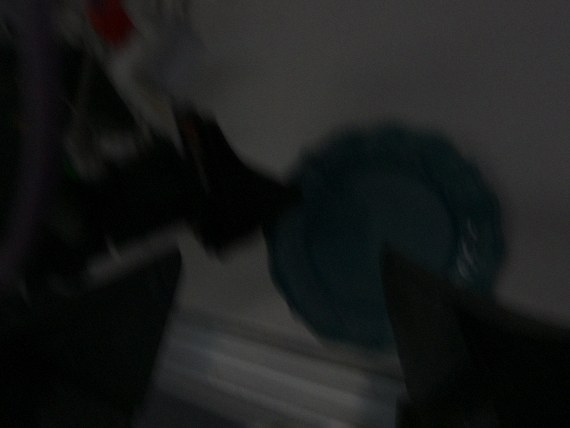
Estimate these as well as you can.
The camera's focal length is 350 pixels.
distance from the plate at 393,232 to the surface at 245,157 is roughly 20.6 cm
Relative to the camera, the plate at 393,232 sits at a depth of 32.9 cm.
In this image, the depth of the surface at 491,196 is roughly 30.5 cm.
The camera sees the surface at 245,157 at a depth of 43.6 cm.
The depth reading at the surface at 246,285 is 41.0 cm.
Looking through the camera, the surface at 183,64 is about 19.7 cm away.
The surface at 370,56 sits 38.2 cm from the camera.
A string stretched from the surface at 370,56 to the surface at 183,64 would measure 25.2 cm.
